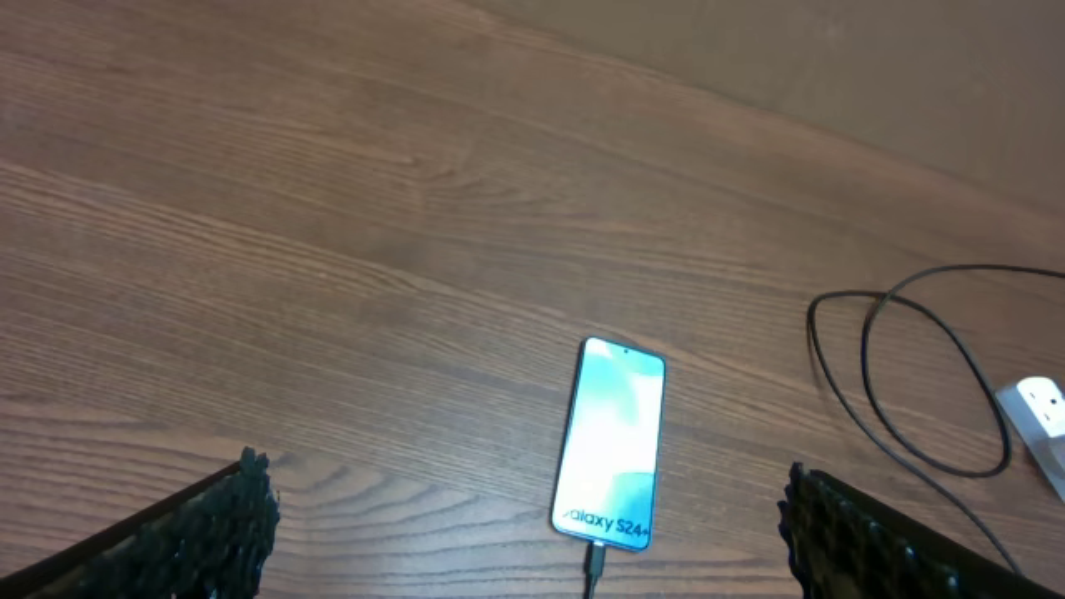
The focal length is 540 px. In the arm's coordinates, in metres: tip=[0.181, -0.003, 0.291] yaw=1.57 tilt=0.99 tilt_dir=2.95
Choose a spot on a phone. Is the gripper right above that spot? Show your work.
Phone: pixel (608, 466)
Going straight down, the gripper lands at: (402, 567)
Gap right in the picture: about 0.145 m
Gap up in the picture: about 0.072 m
Picture right, in the arm's axes = (cos(yaw), sin(yaw)) = (cos(1.57), sin(1.57)) = (0.001, 1.000)
Picture up, in the arm's axes = (-sin(yaw), cos(yaw)) = (-1.000, 0.001)
Move = gap right * picture right + gap up * picture up = 0.145 * (0.001, 1.000) + 0.072 * (-1.000, 0.001) = (-0.072, 0.145) m
New position = tip + move = (0.181, -0.003) + (-0.072, 0.145) = (0.109, 0.142) m
Length of the move = sqrt((-0.072)^2 + 0.145^2) = 0.162 m
Lined up (within 0.02 m)? 0.162 >= 0.02, so no
